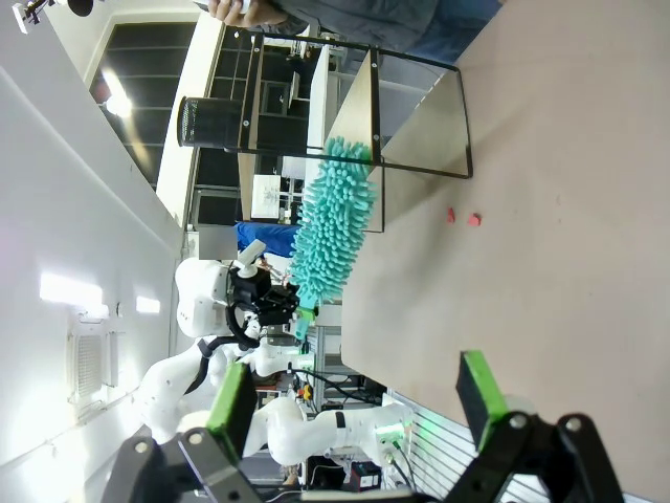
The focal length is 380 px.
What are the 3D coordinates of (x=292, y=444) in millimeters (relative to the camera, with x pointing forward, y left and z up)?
(924, 116, -496)

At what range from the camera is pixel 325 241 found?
59.7 centimetres

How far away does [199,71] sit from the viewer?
4.881 metres

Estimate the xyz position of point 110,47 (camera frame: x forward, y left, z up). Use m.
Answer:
(4.668, 3.674, 3.454)

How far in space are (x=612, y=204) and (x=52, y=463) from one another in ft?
9.826

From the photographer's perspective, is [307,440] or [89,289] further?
[89,289]

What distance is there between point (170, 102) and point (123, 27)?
1.853 m

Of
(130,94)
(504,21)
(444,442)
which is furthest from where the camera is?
(130,94)

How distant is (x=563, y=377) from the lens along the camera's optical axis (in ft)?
1.068

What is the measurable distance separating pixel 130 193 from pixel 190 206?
1.589 m

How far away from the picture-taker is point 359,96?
58.5cm

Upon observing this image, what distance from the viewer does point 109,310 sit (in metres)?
2.957

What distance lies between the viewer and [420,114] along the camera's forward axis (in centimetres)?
72.7

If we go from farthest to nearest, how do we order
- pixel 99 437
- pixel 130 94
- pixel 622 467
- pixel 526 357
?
pixel 130 94
pixel 99 437
pixel 526 357
pixel 622 467

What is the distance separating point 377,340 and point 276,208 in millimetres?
3979

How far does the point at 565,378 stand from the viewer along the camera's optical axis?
0.322 meters

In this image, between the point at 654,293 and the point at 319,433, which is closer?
the point at 654,293

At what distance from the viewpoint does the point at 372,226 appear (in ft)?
3.332

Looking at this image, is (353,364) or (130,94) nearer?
(353,364)

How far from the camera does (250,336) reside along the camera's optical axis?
810 millimetres

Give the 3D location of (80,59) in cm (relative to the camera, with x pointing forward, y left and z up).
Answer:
(375.1, 347.7, 272.4)

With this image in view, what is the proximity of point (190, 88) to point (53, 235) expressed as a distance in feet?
12.074

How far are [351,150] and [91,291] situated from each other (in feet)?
9.600
